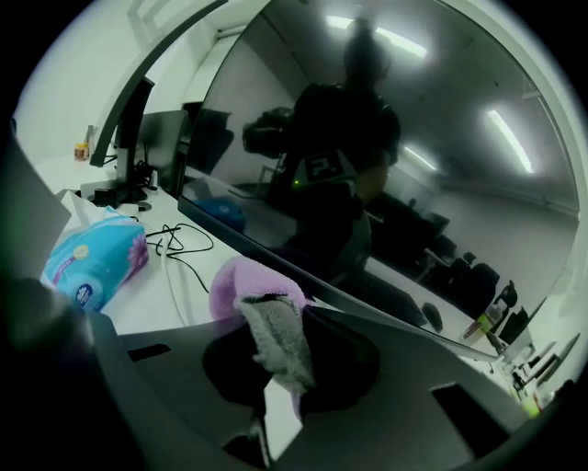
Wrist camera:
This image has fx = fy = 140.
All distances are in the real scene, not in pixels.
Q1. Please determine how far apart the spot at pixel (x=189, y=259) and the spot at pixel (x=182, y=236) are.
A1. My estimate is 6.7 centimetres.

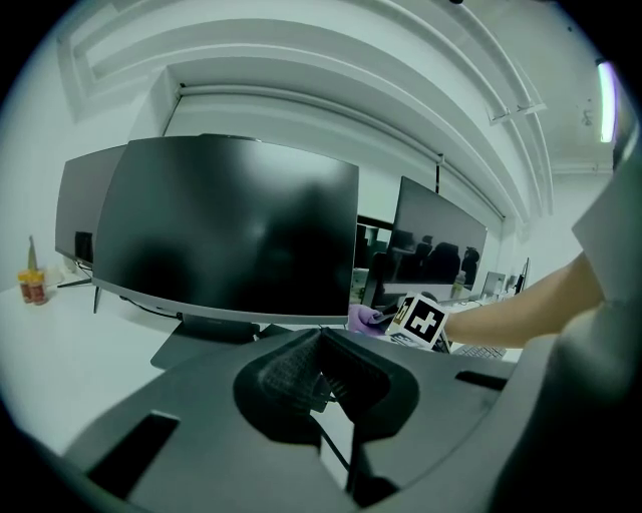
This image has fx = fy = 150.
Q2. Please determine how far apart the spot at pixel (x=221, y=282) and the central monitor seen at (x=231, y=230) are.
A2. My estimate is 8.8 centimetres.

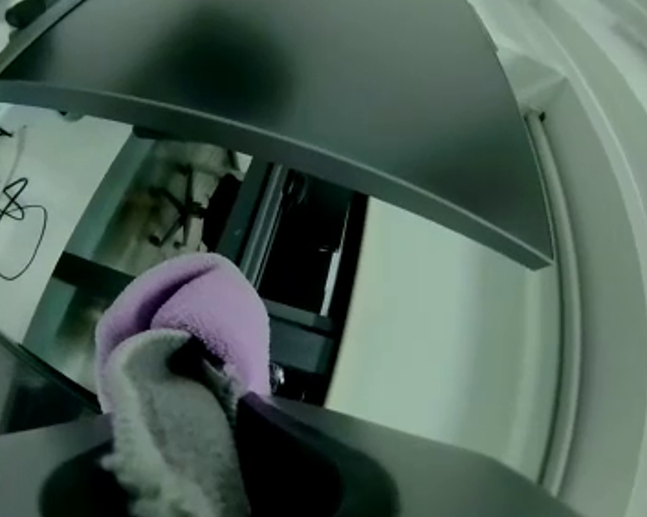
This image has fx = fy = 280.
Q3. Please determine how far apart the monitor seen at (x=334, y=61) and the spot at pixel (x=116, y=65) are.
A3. My estimate is 13.2 centimetres.

